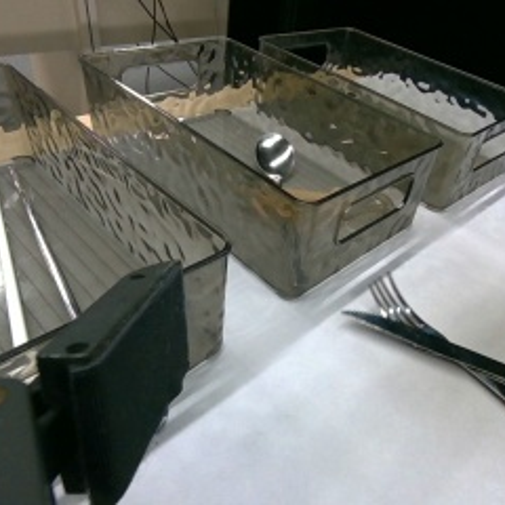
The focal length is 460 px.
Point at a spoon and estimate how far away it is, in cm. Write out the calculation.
Location: (276, 154)
Edges: (259, 140), (289, 170)
Span in the image = sqrt((289 - 259)^2 + (170 - 140)^2) = 42 px
Physical span ≈ 3.7 cm
Distance from the camera = focal length * physical span / span in the image = 460 * 3.7 / 42 = 40.5 cm
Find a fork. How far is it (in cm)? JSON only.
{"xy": [392, 297], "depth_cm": 31.5}
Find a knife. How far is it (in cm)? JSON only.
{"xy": [421, 339], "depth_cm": 28.2}
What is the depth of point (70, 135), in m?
0.30
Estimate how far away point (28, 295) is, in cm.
26.3
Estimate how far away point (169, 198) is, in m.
0.24
